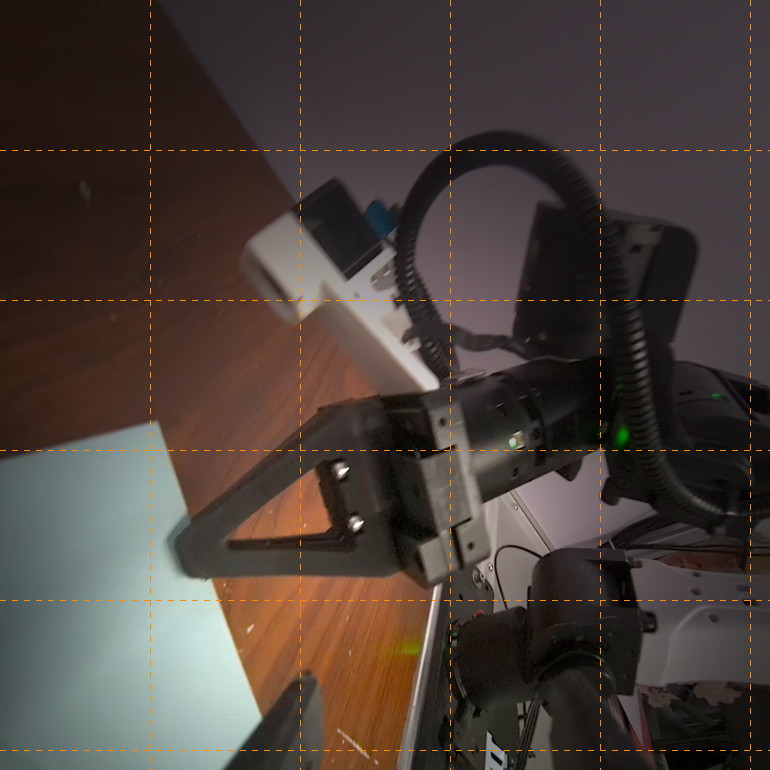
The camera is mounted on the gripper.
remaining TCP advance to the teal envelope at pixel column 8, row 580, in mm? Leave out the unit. 41
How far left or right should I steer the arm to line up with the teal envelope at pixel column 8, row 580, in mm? left by 132
